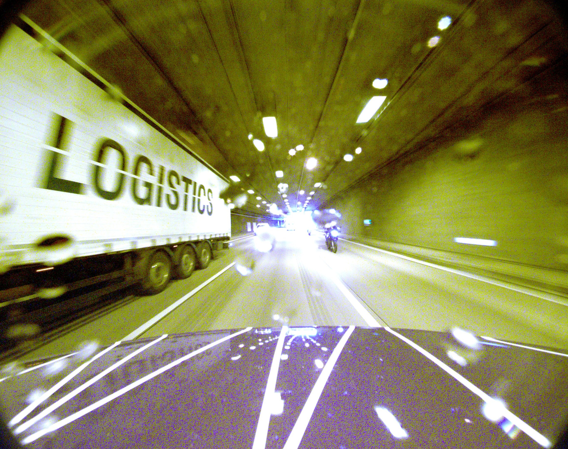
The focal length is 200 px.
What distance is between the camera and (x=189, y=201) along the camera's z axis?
6.08 meters

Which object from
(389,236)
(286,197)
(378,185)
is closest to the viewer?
(389,236)

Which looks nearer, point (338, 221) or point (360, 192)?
point (360, 192)

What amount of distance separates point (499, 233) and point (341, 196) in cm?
1838

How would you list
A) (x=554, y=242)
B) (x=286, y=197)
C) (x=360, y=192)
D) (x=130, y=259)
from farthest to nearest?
(x=286, y=197), (x=360, y=192), (x=554, y=242), (x=130, y=259)

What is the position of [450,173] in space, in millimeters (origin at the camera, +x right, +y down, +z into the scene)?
(6310, -2022, 7621)

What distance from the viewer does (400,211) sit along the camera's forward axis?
1125 centimetres

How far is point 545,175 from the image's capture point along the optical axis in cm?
487

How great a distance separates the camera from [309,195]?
1010 inches

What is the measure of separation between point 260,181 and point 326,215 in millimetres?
22634

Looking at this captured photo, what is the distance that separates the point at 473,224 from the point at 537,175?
2.17 m

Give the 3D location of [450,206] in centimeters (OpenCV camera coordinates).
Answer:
(641, -79, 773)

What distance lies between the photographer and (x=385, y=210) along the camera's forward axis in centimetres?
1296

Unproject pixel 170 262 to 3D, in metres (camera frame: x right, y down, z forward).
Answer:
(-2.92, 0.92, 5.08)

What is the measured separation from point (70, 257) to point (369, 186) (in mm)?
16106

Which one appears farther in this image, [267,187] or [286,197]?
[286,197]

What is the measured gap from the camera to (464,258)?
24.0 feet

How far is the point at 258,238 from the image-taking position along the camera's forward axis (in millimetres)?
23763

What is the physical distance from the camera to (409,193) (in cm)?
1034

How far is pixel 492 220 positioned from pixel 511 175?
1404 mm

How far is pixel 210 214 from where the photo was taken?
7.71 m

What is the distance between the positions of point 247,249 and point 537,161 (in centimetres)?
1266

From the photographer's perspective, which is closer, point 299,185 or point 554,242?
point 554,242
